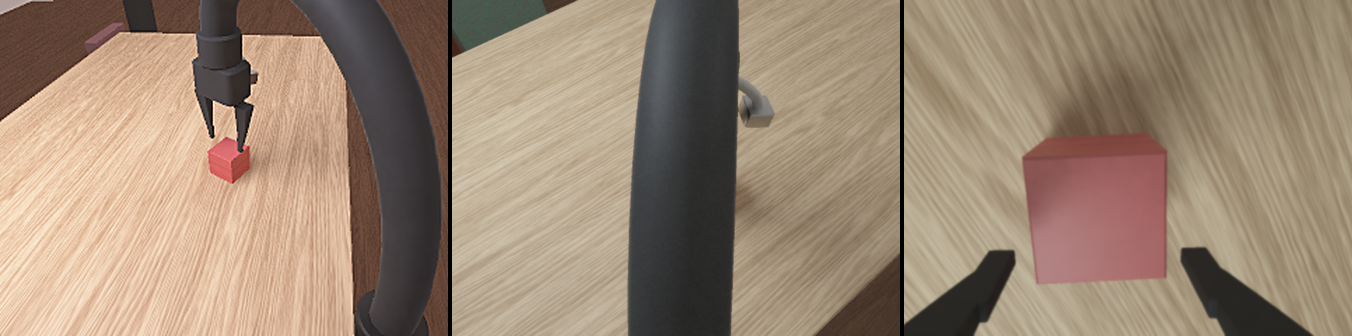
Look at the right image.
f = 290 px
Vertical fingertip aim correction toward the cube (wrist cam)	up
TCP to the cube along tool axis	1.6 cm
